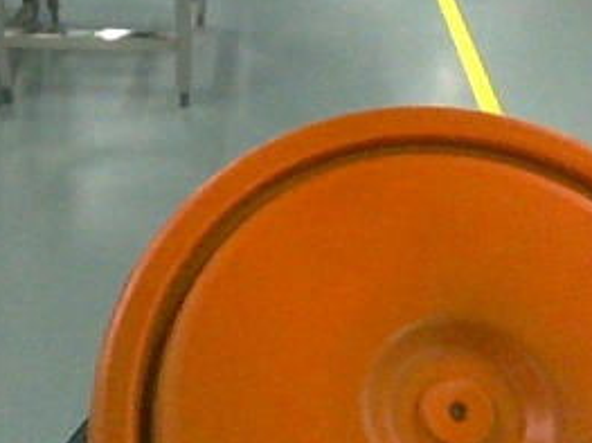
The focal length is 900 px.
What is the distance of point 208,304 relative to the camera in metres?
0.068

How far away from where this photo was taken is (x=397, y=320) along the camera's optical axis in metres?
0.068

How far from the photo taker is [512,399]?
0.222 feet

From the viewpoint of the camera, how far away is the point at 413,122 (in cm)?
7.0

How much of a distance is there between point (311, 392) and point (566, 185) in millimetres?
24

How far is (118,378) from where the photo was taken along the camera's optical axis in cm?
6.8

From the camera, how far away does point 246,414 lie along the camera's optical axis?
6.7 centimetres

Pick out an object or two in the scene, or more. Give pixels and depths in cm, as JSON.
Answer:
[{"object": "orange cap", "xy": [453, 414], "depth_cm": 6.8}]

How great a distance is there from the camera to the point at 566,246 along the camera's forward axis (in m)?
0.068

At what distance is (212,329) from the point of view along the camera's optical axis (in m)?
0.068

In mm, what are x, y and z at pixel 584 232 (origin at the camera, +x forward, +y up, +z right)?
(68, -1, 21)

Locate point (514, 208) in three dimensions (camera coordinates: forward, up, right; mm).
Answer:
(68, 1, 16)
